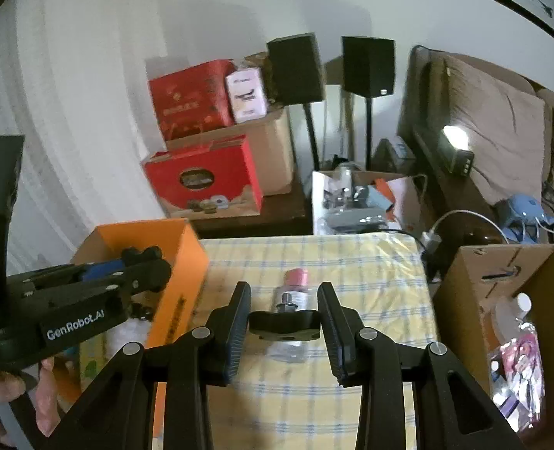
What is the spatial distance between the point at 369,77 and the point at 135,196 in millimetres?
790

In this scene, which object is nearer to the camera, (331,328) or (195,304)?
(331,328)

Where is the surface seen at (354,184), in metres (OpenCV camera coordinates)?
(0.231, -0.123, 0.681)

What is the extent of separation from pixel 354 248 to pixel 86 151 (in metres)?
0.557

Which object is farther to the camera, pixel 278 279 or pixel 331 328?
pixel 278 279

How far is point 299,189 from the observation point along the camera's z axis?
81.5 cm

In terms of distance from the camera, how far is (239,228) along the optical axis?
0.740 meters

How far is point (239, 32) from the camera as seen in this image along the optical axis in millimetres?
740

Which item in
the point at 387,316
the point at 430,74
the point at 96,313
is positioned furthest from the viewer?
the point at 430,74

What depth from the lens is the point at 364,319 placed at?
269mm

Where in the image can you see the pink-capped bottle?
[292,310]

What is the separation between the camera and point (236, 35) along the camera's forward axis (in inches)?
29.36

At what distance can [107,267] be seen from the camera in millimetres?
150

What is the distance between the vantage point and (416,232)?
24.55 inches

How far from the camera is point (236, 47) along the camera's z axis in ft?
2.571

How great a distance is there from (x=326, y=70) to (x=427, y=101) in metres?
0.438

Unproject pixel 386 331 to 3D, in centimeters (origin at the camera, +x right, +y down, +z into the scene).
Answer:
(13.4, 13.1, 25.0)

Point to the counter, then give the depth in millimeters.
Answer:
(309, 414), 194 millimeters

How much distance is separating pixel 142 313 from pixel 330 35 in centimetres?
106.1
